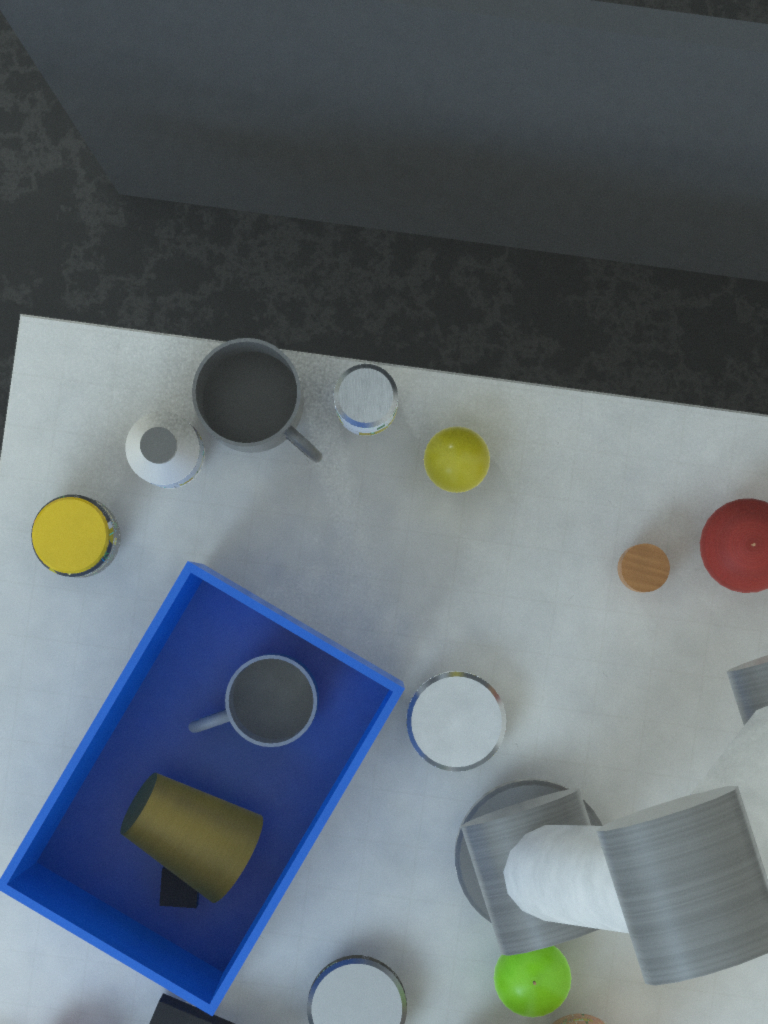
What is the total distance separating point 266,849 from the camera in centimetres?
273.5

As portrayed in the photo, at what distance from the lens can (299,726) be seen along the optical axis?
2.734m

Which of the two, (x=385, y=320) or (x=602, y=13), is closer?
(x=602, y=13)

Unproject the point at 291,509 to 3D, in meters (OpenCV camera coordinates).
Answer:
(-0.080, -0.002, 2.746)

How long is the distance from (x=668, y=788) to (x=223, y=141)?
766mm

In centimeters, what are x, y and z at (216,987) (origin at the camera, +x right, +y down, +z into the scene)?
(-13.8, 39.2, 262.5)

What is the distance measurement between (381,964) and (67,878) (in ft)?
0.919

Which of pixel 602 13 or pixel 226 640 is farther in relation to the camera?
pixel 226 640

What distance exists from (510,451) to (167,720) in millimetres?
376

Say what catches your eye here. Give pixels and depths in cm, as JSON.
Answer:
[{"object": "cup", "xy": [192, 834], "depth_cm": 263.4}, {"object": "jar", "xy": [75, 536], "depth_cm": 264.8}]

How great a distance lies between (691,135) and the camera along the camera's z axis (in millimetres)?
2610

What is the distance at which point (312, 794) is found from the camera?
2736 mm

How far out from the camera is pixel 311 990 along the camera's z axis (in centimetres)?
270.3

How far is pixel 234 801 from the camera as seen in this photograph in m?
2.736

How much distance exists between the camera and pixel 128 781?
2736mm

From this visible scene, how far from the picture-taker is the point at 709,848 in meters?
2.107

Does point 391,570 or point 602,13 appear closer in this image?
point 602,13

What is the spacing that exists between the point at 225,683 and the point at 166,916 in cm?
20.6
